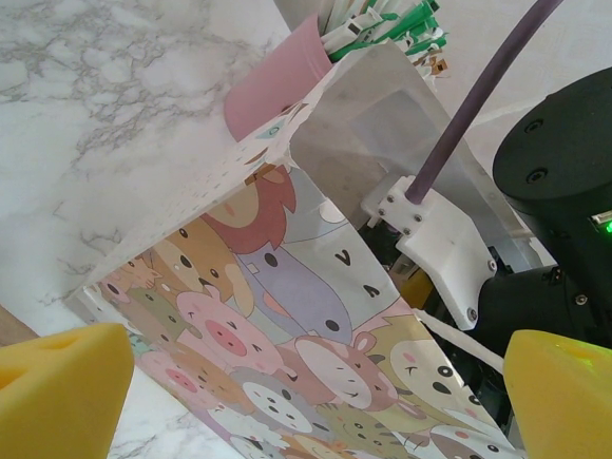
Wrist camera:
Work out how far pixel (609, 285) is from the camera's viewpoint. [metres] 0.128
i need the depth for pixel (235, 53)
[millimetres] 515
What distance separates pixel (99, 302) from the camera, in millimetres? 279
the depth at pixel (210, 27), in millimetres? 499
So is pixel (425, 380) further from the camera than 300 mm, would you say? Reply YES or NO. NO
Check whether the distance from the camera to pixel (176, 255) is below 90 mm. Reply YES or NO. NO
